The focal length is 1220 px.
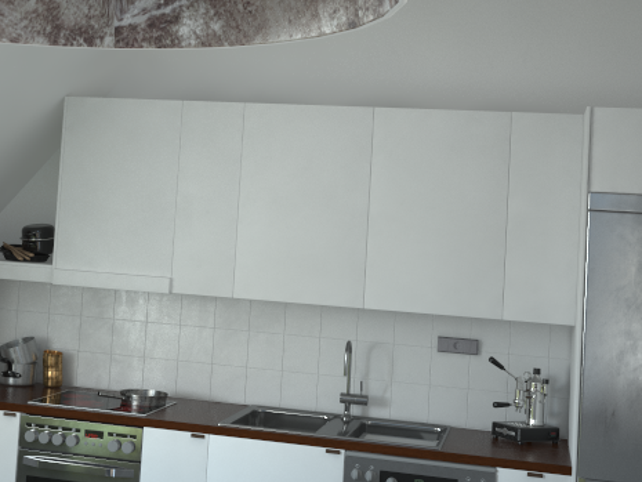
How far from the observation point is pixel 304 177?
18.4ft

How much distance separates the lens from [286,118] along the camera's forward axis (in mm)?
5630

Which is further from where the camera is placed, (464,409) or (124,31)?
(464,409)

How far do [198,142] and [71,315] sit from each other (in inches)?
49.2

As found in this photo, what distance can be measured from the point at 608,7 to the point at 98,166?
2510mm

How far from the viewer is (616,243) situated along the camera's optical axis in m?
5.08

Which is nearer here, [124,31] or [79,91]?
[124,31]

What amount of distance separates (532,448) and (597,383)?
57cm

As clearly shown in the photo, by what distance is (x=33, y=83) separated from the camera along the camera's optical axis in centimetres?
541

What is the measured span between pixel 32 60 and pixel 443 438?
244cm

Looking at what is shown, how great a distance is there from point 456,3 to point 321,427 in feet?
7.03

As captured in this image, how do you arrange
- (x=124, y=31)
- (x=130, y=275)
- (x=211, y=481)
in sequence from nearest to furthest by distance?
(x=124, y=31)
(x=211, y=481)
(x=130, y=275)

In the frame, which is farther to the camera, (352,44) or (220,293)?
(352,44)

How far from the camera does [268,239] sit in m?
5.64

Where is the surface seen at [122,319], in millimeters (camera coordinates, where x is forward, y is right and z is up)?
(6233, -1013, -403)

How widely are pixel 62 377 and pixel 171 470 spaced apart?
1.14 m

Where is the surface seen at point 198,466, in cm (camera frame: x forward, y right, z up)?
(539, -54, -97)

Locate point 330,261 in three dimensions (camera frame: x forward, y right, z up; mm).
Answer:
(5589, 40, -91)

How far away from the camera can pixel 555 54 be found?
5888 mm

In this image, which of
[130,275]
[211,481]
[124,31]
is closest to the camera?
[124,31]

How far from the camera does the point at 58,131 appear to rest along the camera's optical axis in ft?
20.1

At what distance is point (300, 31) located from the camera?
46.5 inches

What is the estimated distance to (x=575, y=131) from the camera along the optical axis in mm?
5419
